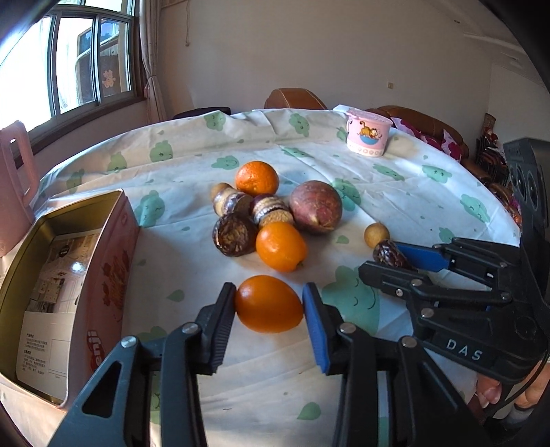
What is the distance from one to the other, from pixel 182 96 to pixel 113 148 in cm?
226.0

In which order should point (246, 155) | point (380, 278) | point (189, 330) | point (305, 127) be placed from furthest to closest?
point (305, 127), point (246, 155), point (380, 278), point (189, 330)

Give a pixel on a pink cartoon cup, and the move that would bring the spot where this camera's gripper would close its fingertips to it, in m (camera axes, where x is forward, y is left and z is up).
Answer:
[366,135], offset (0.219, -0.193, 0.231)

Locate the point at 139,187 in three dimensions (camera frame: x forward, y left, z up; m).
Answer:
(0.244, 0.178, 0.065)

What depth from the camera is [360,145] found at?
37.1cm

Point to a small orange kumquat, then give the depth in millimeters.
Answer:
[267, 304], 103 millimeters

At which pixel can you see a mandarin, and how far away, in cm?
[256, 179], 20.5 cm

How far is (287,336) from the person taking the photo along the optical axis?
4.73 inches

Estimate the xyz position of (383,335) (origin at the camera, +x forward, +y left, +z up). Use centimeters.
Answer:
(11.6, -7.7, -6.8)

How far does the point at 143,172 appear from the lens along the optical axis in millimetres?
292

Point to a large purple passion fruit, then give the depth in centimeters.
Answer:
(316, 207), 16.5 centimeters

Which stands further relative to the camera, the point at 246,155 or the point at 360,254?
the point at 246,155

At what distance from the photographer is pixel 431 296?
8.3 cm

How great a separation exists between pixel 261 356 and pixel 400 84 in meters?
3.191

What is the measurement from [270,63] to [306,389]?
2.577m

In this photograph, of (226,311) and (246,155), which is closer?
(226,311)

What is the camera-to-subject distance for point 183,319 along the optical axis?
0.125 meters

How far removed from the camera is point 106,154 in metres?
0.286

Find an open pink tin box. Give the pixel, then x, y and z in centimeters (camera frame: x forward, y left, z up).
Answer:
[103,261], at (11.4, 11.7, -1.8)

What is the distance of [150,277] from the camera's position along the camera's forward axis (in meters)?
0.148

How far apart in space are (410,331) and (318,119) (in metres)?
0.448

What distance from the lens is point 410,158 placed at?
34.9 cm
